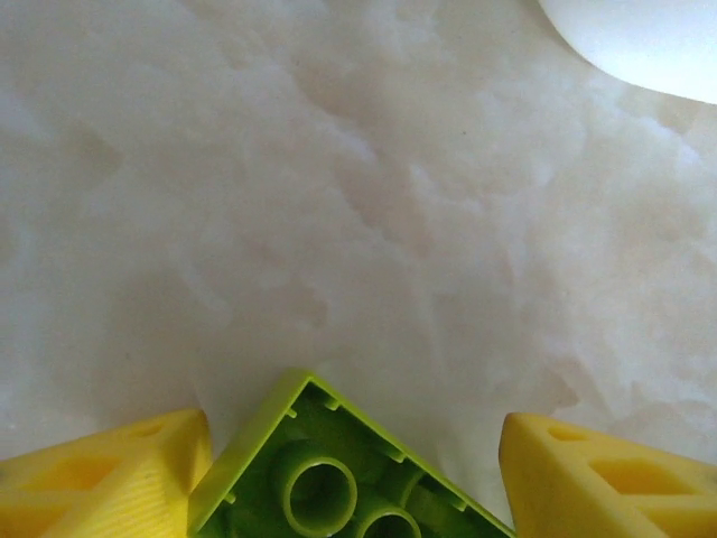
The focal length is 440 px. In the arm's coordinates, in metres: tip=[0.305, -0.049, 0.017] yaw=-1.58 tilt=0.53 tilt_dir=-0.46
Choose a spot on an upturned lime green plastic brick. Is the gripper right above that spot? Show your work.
Upturned lime green plastic brick: at (325, 478)
Going straight down, the gripper lands at: (350, 427)
Offset right in the image ≈ -0.006 m
Offset up in the image ≈ -0.009 m
Image right, in the arm's axes = (cos(yaw), sin(yaw)) = (cos(-1.58), sin(-1.58)) = (-0.009, -1.000)
Image up, in the arm's axes = (-sin(yaw), cos(yaw)) = (1.000, -0.009)
Move = offset right × image right + offset up × image up = -0.006 × (-0.009, -1.000) + (-0.009) × (1.000, -0.009) = (-0.009, 0.006) m
Goal = tip + move = (0.305, -0.049) + (-0.009, 0.006) = (0.296, -0.043) m
Distance to move = √((-0.009)² + 0.006²) = 0.011 m
Lined up (within 0.02 m)? 0.011 < 0.02, so yes
